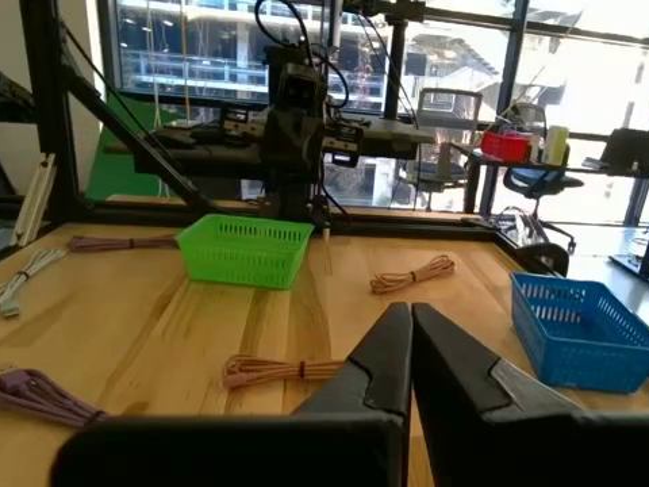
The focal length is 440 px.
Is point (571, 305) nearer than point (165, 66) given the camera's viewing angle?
Yes

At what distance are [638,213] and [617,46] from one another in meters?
1.450

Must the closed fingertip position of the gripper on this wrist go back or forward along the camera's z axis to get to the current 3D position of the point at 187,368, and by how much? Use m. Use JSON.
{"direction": "forward", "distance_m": 0.295}

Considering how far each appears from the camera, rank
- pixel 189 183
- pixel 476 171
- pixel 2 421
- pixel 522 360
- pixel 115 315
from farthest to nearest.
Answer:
pixel 476 171 → pixel 189 183 → pixel 115 315 → pixel 522 360 → pixel 2 421

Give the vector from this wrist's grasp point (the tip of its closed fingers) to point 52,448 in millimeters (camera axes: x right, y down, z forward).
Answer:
(-205, 119, 209)

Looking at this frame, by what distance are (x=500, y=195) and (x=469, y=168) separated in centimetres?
111.2

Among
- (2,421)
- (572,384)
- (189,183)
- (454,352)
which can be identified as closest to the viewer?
(454,352)

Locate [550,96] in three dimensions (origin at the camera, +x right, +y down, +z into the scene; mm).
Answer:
(1861, -1209, 3411)

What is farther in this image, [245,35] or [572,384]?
[245,35]

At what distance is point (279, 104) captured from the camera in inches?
22.81

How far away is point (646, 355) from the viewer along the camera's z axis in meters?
0.349

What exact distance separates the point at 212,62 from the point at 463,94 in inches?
70.60

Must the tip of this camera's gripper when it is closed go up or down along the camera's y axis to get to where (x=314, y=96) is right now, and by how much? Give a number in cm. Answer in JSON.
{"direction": "up", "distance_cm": 20.9}

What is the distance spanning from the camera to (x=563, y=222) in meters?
3.722

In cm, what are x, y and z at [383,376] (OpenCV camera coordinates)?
(0.9, 2.0, 6.7)

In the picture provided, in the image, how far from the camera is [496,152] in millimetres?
2282

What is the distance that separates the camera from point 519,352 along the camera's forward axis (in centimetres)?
44.4

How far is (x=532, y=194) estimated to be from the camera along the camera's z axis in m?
3.039

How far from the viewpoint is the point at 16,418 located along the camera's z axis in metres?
0.340

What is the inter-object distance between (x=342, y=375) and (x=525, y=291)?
48.9cm

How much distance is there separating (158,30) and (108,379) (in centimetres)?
327.0

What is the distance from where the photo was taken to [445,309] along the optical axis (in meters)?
0.528

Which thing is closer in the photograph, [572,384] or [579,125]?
[572,384]

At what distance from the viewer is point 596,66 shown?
3340mm

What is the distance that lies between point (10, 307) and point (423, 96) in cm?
307.8

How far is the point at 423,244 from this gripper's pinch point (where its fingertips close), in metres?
0.663

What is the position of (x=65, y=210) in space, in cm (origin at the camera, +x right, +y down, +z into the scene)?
(-40.2, -5.2, 73.3)
